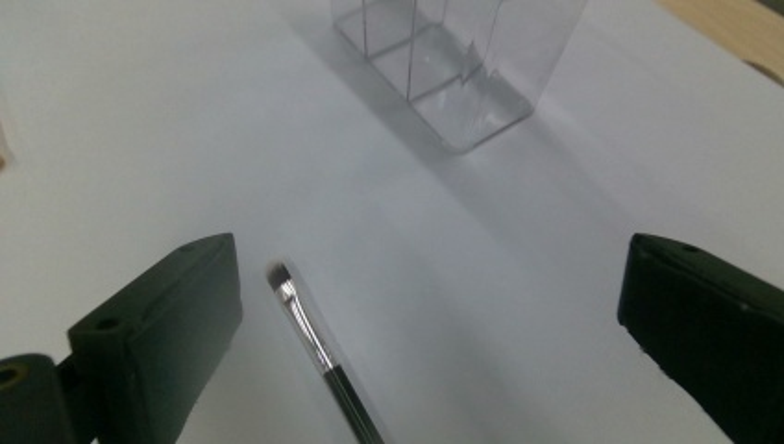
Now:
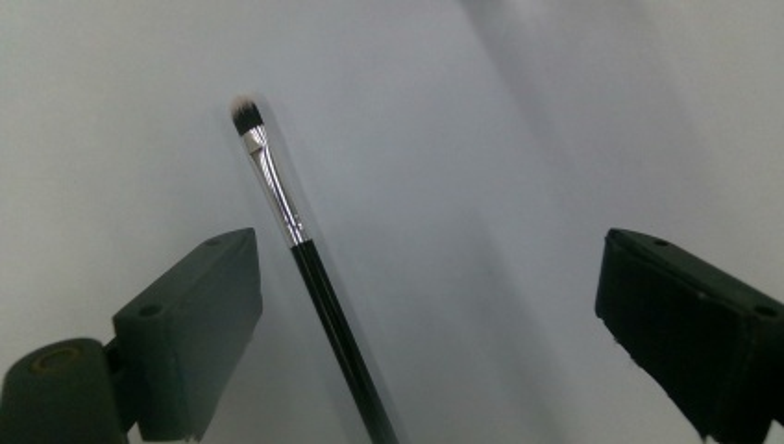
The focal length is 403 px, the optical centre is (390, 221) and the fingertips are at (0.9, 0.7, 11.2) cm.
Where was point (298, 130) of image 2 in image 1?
[319, 278]
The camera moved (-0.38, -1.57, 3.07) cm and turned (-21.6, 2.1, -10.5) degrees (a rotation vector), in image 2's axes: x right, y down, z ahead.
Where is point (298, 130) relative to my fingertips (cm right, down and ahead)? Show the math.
Match in image 1: (319, 278)
Lens distortion: small
Without the rotation = (319, 278) rotated by (21.6, -2.1, 10.5) degrees = (306, 109)
Disparity in y = 109 − 130 = -21 px
Pixels from centre = 109 − 221 = -112 px
Depth = (focal length × move down − pixels from centre × move ahead) ÷ disparity = (403 × (-1.57) − (-112) × 3.07) ÷ (-21) = (-632.71 − (-343.84)) ÷ (-21) = -288.87 ÷ (-21) = 13.8 cm
Right of the camera = (x − centre x) × depth ÷ focal length = (298 − 390) × 13.8 ÷ 403 = -3.2 cm
Down from the camera = (y − centre y) × depth ÷ focal length = (130 − 221) × 13.8 ÷ 403 = -3.1 cm
Offset = (right, down, depth) − fingertips = (-3.2, -3.1, 13.8) − (0.9, 0.7, 11.2) = (-4.1, -3.8, 2.6) cm
Between the fingers? no
